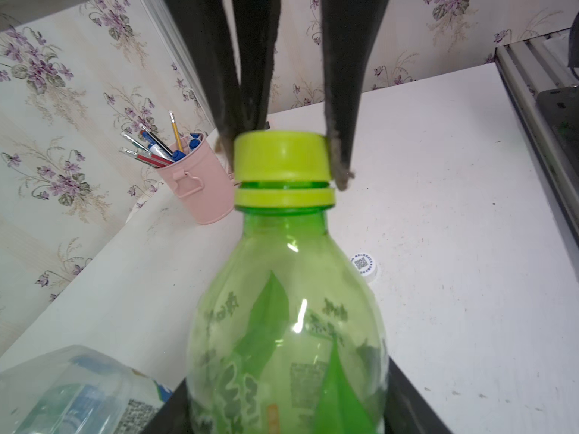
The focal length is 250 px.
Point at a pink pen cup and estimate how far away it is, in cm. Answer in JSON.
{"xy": [197, 179], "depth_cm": 38.2}
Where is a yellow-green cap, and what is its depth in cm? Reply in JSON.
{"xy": [279, 157], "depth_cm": 6.7}
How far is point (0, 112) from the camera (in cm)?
42.3
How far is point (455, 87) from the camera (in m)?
0.460
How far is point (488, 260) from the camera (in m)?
0.236
